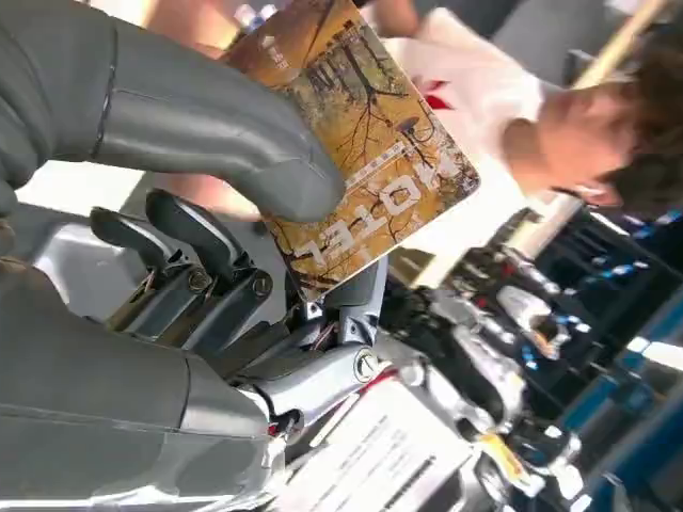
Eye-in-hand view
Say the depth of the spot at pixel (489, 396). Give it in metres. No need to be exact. 1.74 m
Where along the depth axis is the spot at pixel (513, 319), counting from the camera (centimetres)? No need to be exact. 403 cm
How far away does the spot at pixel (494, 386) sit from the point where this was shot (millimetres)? 1754 mm
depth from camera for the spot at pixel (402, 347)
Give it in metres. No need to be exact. 1.78 m
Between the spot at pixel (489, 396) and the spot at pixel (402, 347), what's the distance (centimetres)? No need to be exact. 37 cm
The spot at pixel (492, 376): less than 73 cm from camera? No
